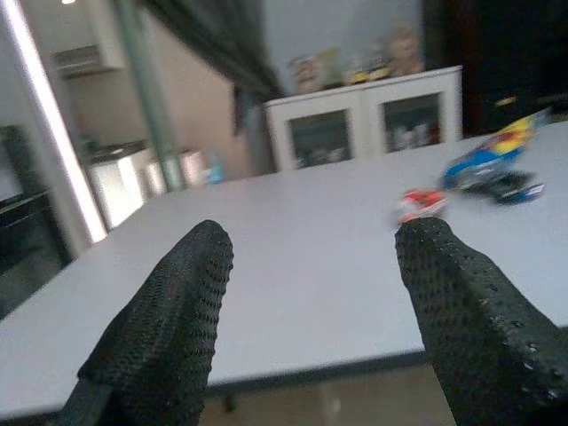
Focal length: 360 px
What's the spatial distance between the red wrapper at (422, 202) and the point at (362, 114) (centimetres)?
Approx. 81.0 cm
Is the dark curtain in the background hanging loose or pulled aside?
Pulled aside
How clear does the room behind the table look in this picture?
The background is blurry and rather dim, so its details are soft.
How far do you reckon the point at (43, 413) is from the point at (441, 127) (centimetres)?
Approx. 131.3 cm
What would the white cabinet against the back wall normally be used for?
It is normally used for storing or displaying household items.
